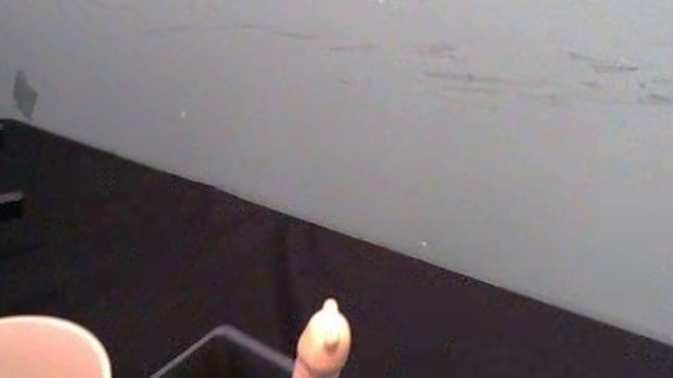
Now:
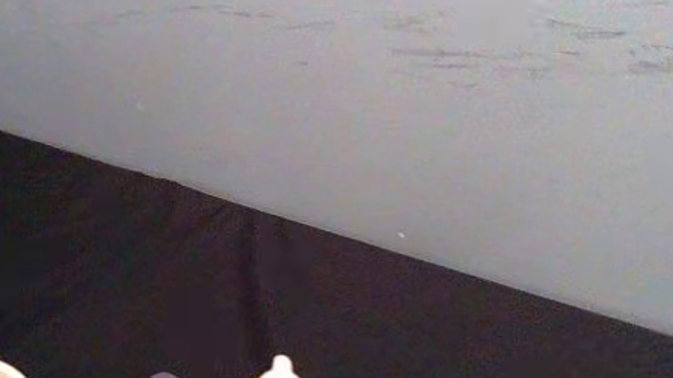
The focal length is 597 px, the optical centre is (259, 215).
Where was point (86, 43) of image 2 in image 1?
[138, 52]
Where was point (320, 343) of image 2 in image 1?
hidden
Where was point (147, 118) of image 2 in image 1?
[189, 125]
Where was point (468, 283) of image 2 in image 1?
[485, 289]
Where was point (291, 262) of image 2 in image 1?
[322, 262]
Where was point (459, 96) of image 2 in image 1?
[485, 117]
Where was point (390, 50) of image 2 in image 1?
[424, 73]
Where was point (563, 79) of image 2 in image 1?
[580, 106]
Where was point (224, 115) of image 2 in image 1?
[264, 125]
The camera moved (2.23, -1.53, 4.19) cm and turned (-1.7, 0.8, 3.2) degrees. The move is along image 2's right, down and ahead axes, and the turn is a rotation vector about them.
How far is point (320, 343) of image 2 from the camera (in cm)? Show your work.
In image 1: hidden, so can't triangulate
Estimated depth: about 39.3 cm
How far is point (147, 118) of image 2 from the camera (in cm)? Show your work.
In image 1: (189, 125)
Lens distortion: small
Without the rotation = (189, 125) rotated by (1.7, -0.8, -3.2) degrees = (175, 111)
Disparity in x = 175 - 147 = 28 px
Pixels from centre = 175 - 259 = -84 px
Depth = (focal length * move right - pixels from centre * move ahead) / disparity = (597 * 2.23 - (-84) * 4.19) / 28 = (1331.31 - (-351.96)) / 28 = 1683.27 / 28 = 60.1 cm
